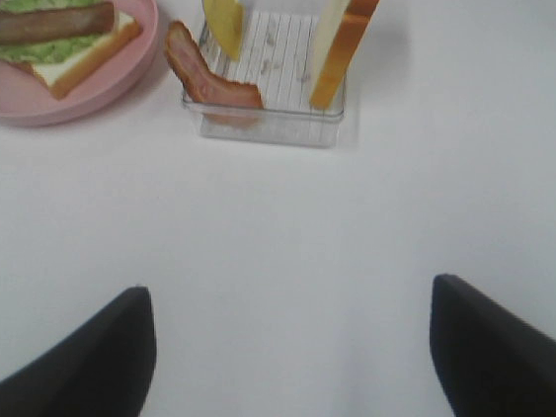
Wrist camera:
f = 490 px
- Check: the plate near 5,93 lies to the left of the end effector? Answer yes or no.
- Yes.
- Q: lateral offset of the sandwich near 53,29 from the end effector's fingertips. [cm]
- 20.7 cm to the left.
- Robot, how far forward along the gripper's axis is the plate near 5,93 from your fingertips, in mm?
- 359 mm.
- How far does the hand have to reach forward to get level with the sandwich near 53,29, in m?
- 0.387 m.
